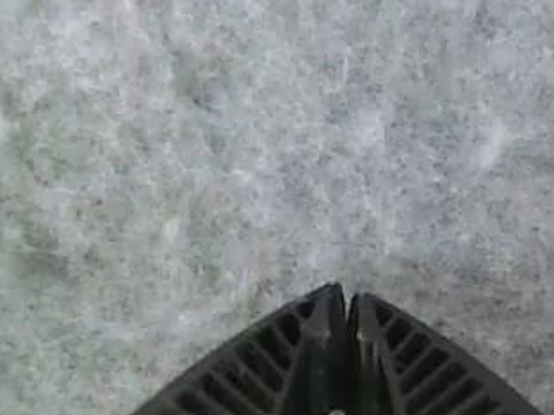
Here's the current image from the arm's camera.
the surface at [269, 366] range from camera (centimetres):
11
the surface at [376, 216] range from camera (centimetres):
14
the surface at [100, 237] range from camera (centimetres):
14
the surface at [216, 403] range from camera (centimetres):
10
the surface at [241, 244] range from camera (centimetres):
14
